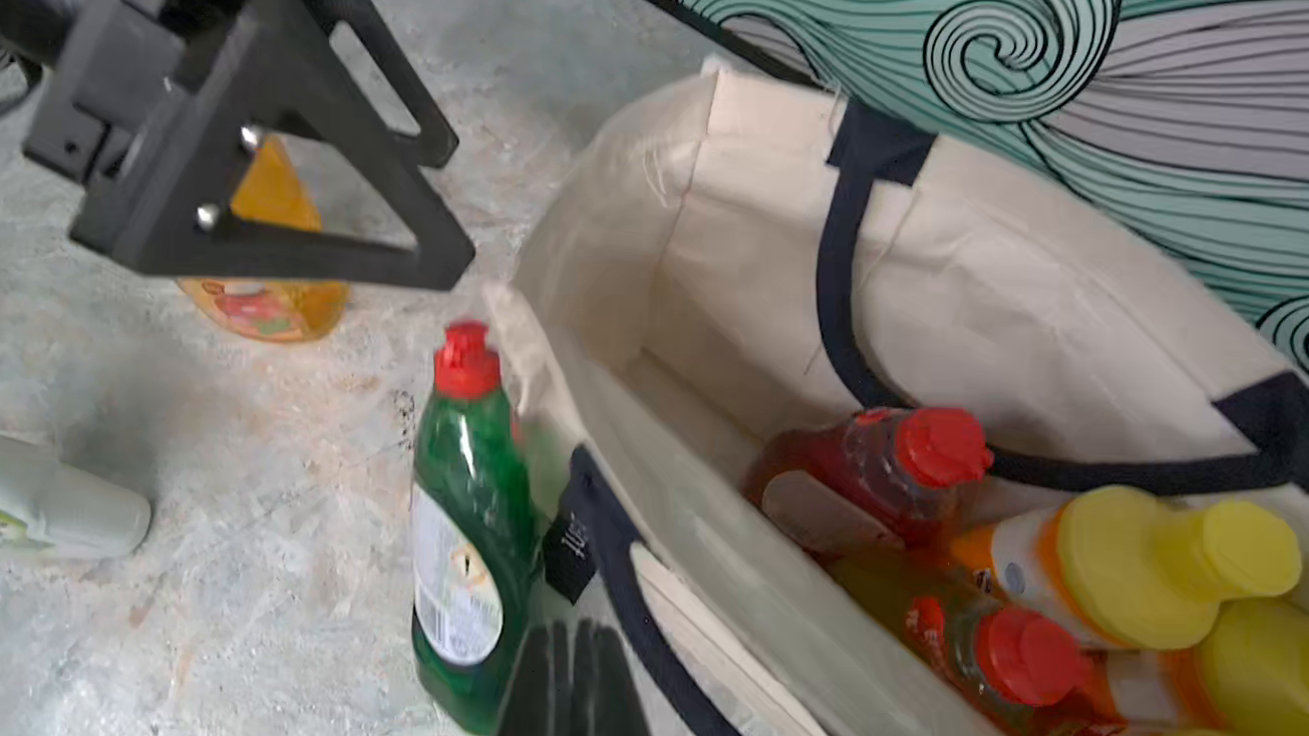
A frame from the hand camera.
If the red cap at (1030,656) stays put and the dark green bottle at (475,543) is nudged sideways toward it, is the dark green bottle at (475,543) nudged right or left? Right.
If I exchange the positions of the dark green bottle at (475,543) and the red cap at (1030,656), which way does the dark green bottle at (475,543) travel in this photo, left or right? Right.
